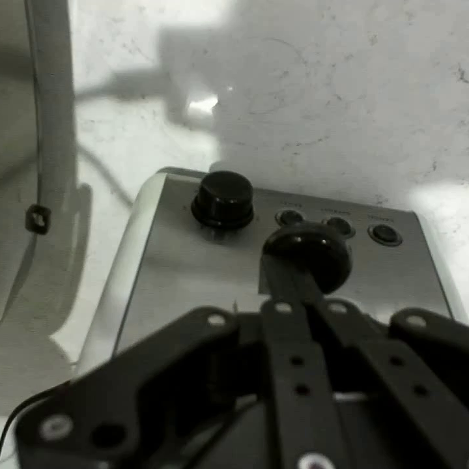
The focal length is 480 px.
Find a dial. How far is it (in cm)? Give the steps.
Location: (224, 197)
Edges: (222, 170), (222, 230)
Size in pixels = 230 − 170 = 60 px
Physical size ≈ 2.9 cm
Distance = focal length × physical size ÷ size in pixels = 480 × 2.9 ÷ 60 = 23.2 cm
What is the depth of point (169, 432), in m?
0.11
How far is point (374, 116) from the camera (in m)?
0.24
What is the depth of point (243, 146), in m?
0.26
